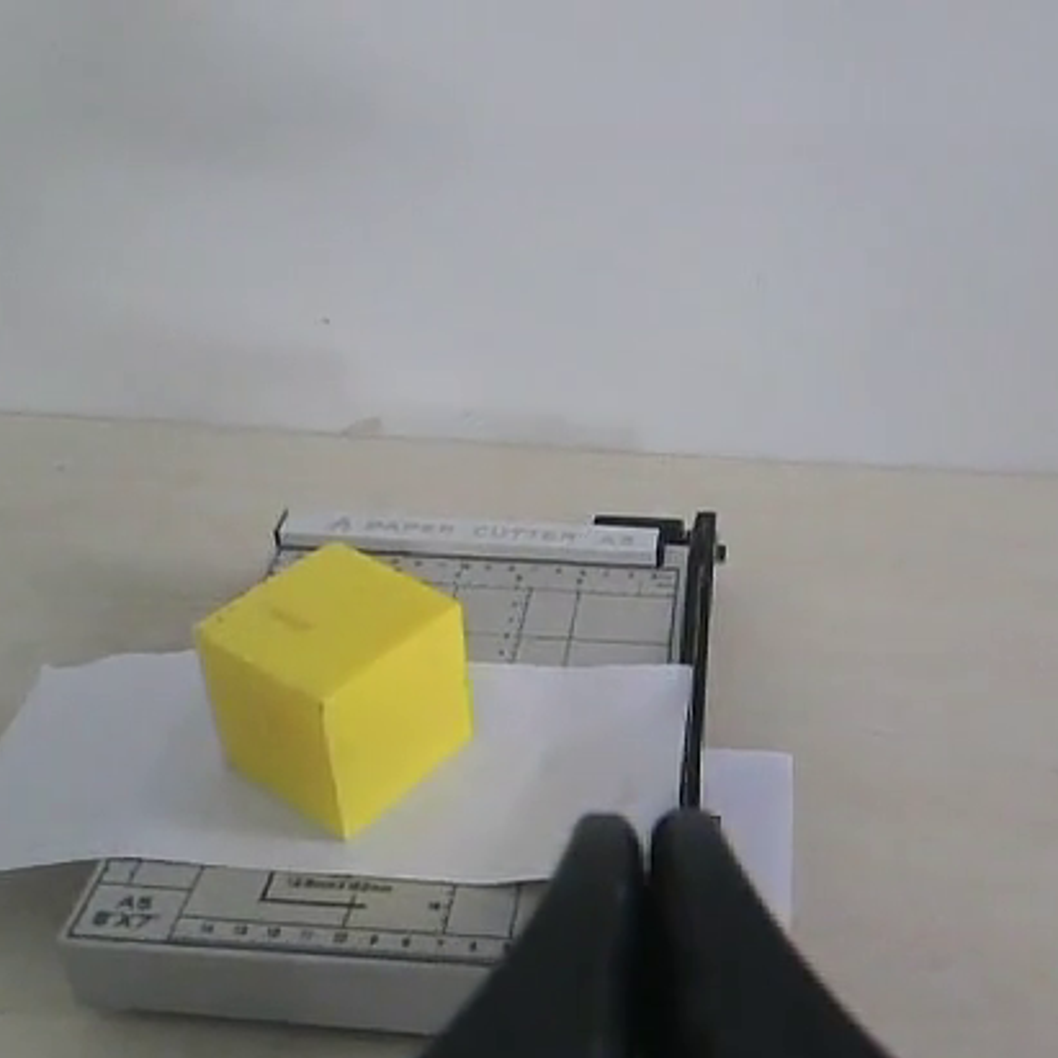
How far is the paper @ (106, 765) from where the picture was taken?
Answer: 0.448 metres
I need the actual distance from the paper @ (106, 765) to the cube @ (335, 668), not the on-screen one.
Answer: 0.115 metres
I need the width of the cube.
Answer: 0.094 metres
